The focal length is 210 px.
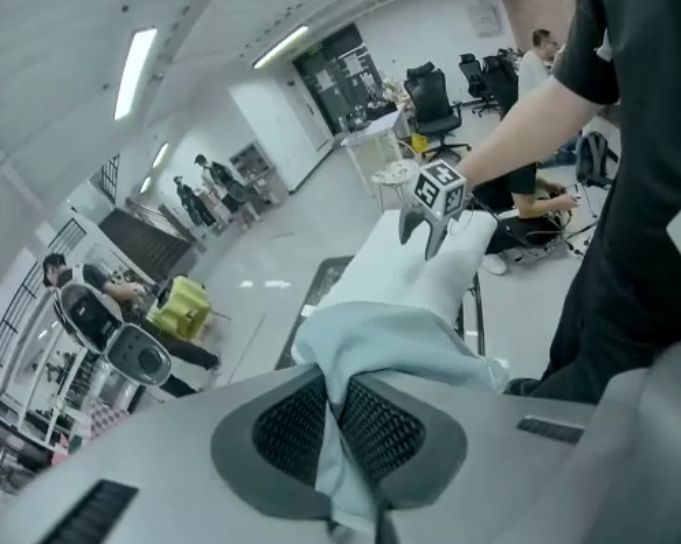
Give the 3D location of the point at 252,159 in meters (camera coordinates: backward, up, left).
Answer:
(-3.560, 2.236, 1.751)

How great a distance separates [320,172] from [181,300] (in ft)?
12.155

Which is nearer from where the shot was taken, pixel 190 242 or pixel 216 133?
pixel 216 133

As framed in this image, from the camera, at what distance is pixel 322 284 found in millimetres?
860

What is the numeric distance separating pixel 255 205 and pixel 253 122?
5.805ft

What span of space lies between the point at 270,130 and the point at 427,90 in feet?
9.621

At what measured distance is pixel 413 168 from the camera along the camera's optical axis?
1.542 m

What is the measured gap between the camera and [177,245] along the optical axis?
15.318 ft

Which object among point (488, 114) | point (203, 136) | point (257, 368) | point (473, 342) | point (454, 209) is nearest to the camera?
point (454, 209)

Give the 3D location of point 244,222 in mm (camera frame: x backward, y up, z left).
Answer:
(-3889, 1010, 1968)

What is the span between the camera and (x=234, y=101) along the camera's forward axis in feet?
8.872

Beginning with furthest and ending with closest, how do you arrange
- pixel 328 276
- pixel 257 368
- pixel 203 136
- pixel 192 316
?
pixel 203 136, pixel 192 316, pixel 257 368, pixel 328 276

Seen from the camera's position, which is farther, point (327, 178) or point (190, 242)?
point (190, 242)

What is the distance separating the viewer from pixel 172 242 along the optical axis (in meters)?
4.646

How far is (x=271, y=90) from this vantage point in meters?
3.328

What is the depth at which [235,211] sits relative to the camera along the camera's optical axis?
3741 mm

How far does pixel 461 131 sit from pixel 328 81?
3769 millimetres

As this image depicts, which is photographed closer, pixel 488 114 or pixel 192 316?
pixel 192 316

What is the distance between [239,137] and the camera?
324.2 cm

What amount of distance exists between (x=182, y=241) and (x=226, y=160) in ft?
8.793

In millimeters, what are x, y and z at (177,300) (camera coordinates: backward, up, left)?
(-1545, -266, 1454)

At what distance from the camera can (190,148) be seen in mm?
3584

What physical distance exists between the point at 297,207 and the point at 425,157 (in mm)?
2197
